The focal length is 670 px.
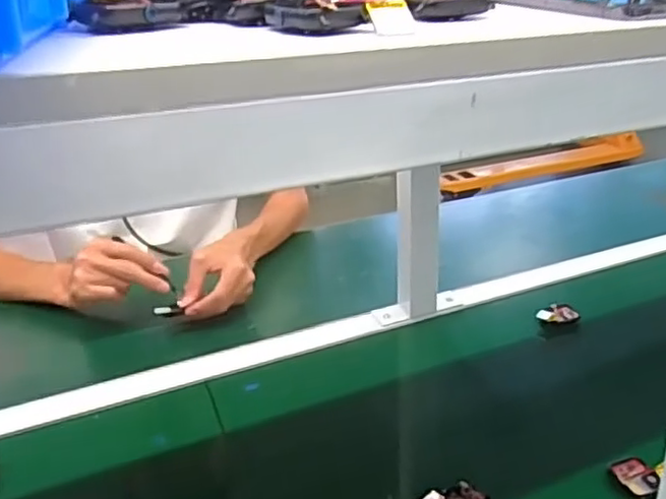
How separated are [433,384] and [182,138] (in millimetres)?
687

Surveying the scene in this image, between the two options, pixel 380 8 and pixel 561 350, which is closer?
pixel 380 8

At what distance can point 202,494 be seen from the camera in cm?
106.6

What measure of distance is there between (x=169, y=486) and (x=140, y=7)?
0.908 m

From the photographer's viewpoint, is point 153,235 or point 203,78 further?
point 153,235

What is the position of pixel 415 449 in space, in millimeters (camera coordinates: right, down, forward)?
(115, 276, 924)

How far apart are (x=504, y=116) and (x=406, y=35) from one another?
60 mm

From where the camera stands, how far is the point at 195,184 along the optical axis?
0.898 feet

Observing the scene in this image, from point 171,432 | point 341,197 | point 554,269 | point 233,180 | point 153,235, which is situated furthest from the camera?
point 341,197

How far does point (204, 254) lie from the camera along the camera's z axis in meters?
0.871

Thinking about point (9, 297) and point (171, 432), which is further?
point (9, 297)

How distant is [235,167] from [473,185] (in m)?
2.455

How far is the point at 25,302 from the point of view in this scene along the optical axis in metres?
0.897

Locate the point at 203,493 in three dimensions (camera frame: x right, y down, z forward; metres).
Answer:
(-0.195, 0.374, 1.067)

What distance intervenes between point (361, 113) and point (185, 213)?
2.783 feet

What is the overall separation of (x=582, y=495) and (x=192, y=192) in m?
0.469

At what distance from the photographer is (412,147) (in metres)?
0.297

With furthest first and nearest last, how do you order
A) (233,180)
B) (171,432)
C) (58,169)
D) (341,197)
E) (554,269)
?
(341,197), (554,269), (171,432), (233,180), (58,169)

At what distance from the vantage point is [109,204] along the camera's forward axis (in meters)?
0.263

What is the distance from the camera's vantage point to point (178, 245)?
109.6 centimetres

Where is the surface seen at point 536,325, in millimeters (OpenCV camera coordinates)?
(257, 97, 825)

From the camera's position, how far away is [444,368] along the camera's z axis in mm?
869

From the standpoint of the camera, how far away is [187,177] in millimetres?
270
